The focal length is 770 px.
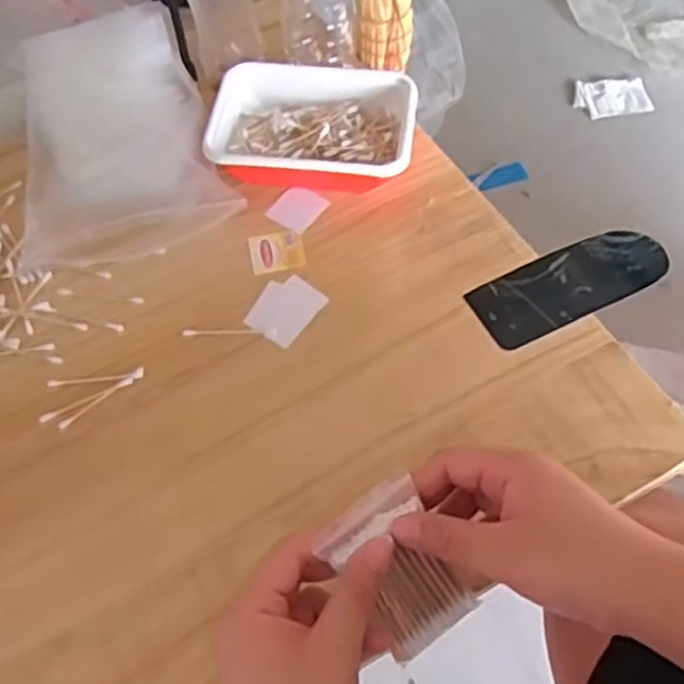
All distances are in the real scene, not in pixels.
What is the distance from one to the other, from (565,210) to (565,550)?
96.5 centimetres

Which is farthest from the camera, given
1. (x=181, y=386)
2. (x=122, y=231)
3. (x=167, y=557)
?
(x=122, y=231)

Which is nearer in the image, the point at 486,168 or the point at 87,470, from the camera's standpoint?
the point at 87,470

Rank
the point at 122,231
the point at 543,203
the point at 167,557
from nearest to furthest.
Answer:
the point at 167,557 → the point at 122,231 → the point at 543,203

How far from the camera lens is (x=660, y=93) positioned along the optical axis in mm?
1340

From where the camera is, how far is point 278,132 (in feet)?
2.145

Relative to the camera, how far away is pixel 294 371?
0.567m

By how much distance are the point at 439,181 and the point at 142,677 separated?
43.6 centimetres

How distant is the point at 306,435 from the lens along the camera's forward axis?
54.2 centimetres

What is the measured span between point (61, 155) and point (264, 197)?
173 millimetres

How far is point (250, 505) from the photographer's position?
514 millimetres

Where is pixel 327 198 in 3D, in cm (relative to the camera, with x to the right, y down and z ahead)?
(-1.3, -11.9, 64.7)

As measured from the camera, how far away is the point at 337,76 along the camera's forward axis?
0.673 meters

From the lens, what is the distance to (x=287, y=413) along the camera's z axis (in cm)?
55.0

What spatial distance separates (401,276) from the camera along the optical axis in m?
0.604

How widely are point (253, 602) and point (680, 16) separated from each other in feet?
4.594

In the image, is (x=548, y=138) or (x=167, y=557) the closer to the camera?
(x=167, y=557)

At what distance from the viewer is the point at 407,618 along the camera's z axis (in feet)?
1.341

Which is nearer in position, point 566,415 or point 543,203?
point 566,415

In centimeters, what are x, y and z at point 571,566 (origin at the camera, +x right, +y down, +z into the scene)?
(10.9, 10.7, 36.7)

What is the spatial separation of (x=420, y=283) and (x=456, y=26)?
1.002m

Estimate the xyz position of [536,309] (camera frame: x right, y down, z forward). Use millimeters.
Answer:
(145, -24, 579)

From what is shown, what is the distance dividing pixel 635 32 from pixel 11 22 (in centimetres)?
108.8
